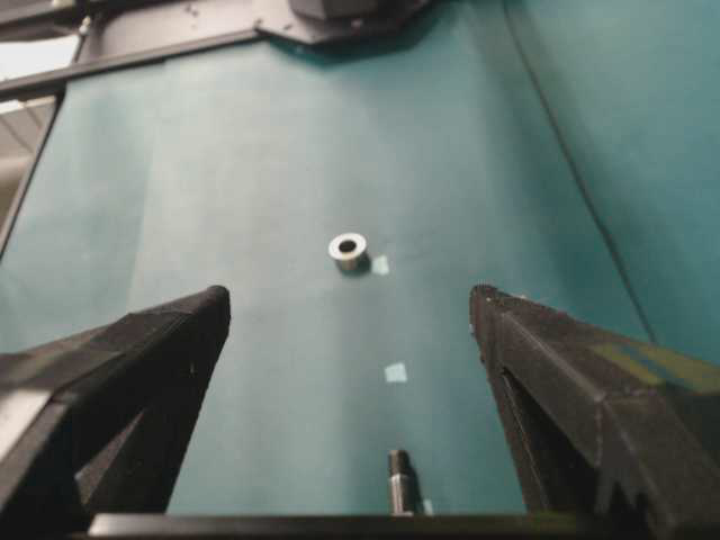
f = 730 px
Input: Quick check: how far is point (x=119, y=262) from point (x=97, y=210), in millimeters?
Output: Approx. 70 millimeters.
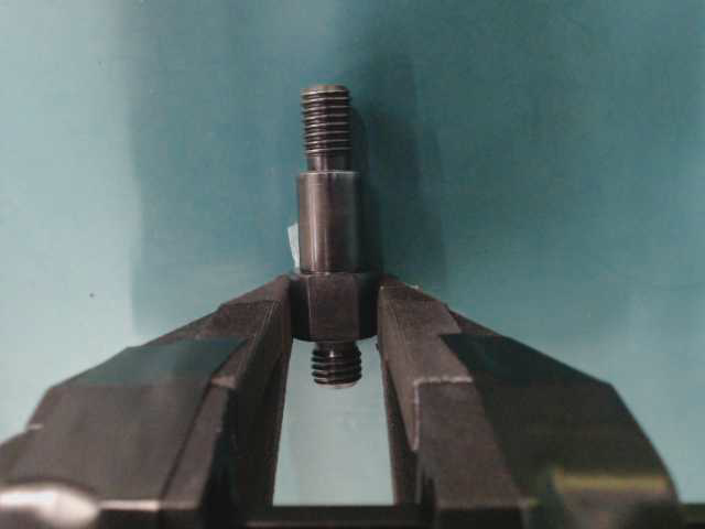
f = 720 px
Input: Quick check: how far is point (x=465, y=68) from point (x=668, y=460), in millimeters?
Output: Approx. 109 millimeters.
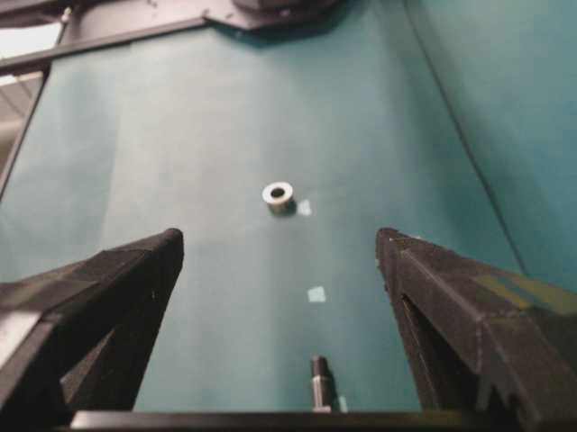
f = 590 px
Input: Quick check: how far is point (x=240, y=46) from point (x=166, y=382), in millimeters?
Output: Approx. 423 millimeters.
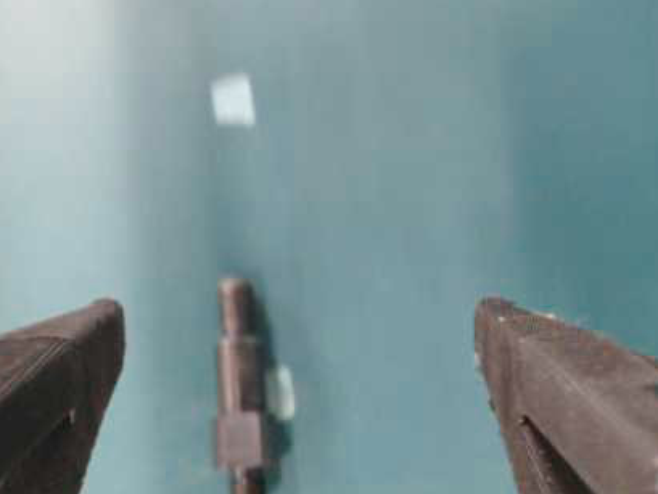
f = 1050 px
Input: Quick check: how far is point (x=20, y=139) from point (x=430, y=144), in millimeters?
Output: Approx. 124 millimeters.
